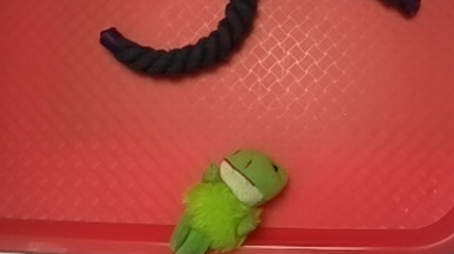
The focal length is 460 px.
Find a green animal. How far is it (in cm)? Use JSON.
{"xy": [224, 211], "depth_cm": 24.9}
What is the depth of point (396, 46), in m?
0.286
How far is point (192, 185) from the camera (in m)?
0.280
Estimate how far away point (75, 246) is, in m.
0.266
